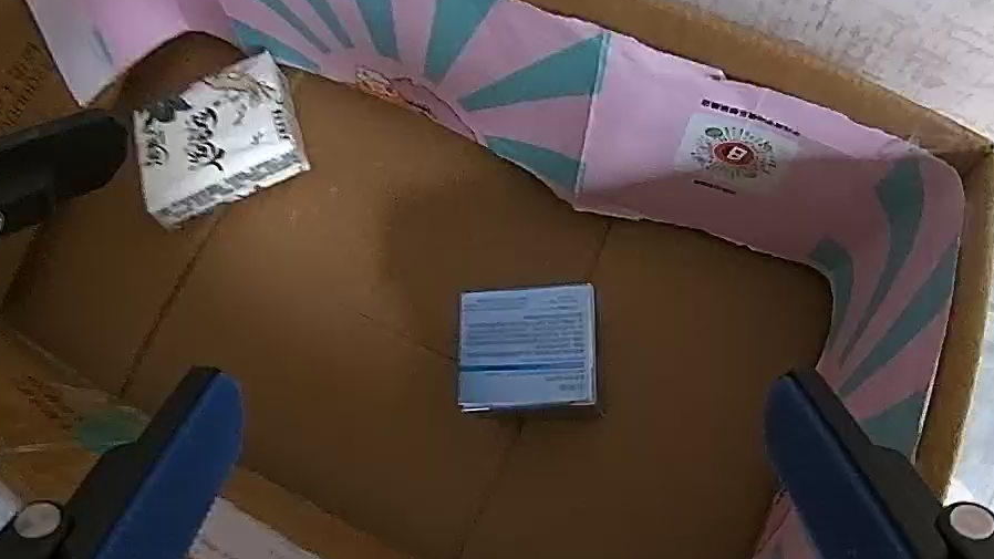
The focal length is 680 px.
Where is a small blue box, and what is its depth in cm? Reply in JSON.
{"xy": [527, 348], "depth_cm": 17.2}
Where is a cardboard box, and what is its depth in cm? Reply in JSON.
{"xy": [979, 210], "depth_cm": 11.7}
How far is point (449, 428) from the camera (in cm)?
20.1
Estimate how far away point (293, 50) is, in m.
0.23
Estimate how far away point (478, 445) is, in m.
0.20
